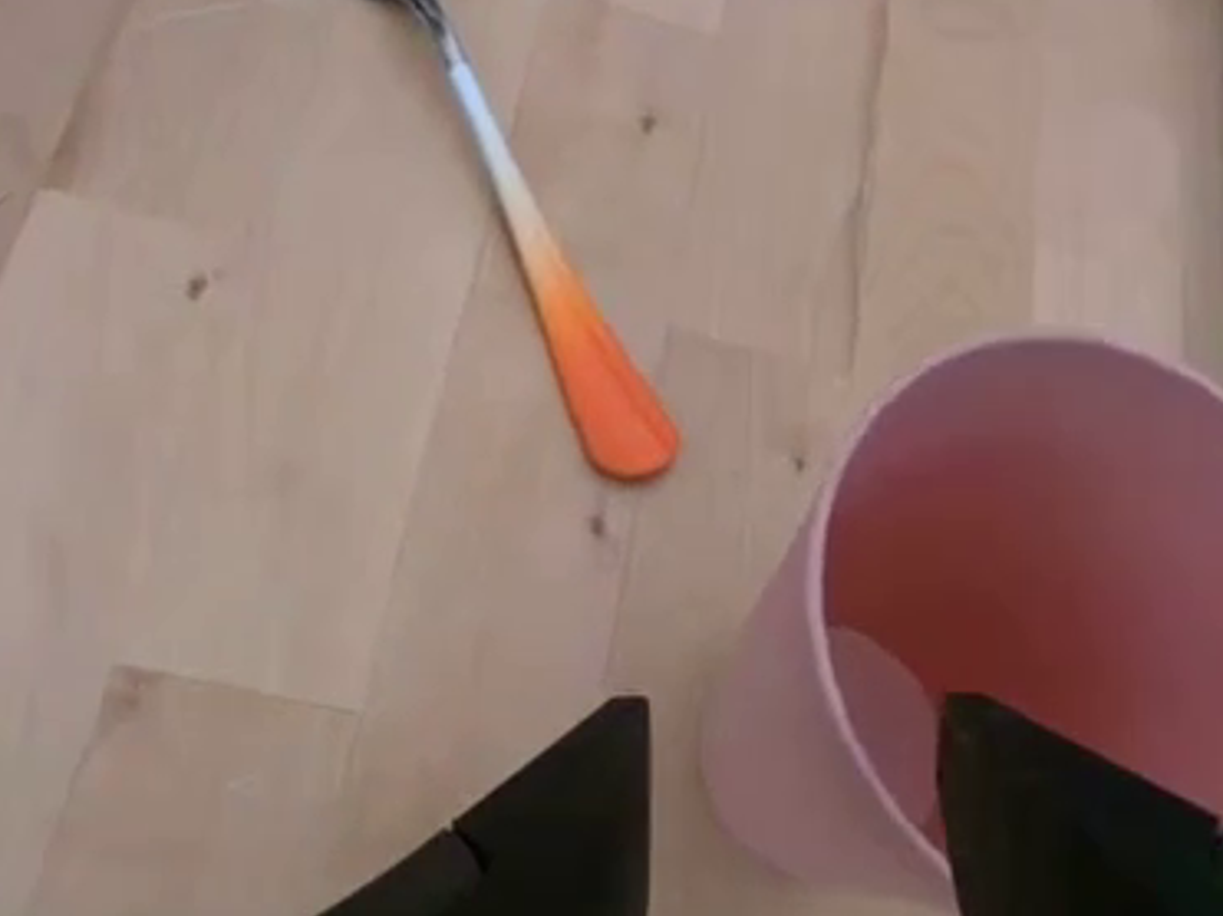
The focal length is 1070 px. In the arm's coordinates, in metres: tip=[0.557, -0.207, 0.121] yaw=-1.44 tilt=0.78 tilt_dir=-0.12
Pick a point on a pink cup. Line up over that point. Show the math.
Pink cup: pixel (1076, 627)
Where the gripper would land: (599, 859)
Error right in the image ≈ 0.071 m
Error up in the image ≈ 0.035 m
Image right, in the arm's axes = (cos(yaw), sin(yaw)) = (cos(-1.44), sin(-1.44)) = (0.130, -0.991)
Image up, in the arm's axes = (-sin(yaw), cos(yaw)) = (0.991, 0.130)
Move = error right × image right + error up × image up = 0.071 × (0.130, -0.991) + 0.035 × (0.991, 0.130) = (0.044, -0.066) m
Target = tip + move = (0.557, -0.207) + (0.044, -0.066) = (0.601, -0.273) m
Distance to move = √(0.044² + (-0.066)²) = 0.079 m
Lined up before moving (within 0.02 m)? 0.079 ≥ 0.02, so no
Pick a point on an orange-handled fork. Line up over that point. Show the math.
Orange-handled fork: pixel (519, 222)
Where the gripper would land: (599, 859)
Error right in the image ≈ -0.027 m
Error up in the image ≈ 0.142 m
Image right, in the arm's axes = (cos(yaw), sin(yaw)) = (cos(-1.44), sin(-1.44)) = (0.130, -0.991)
Image up, in the arm's axes = (-sin(yaw), cos(yaw)) = (0.991, 0.130)
Move = error right × image right + error up × image up = -0.027 × (0.130, -0.991) + 0.142 × (0.991, 0.130) = (0.137, 0.045) m
Target = tip + move = (0.557, -0.207) + (0.137, 0.045) = (0.694, -0.162) m
Distance to move = √(0.137² + 0.045²) = 0.144 m
Lined up before moving (within 0.02 m)? 0.144 ≥ 0.02, so no
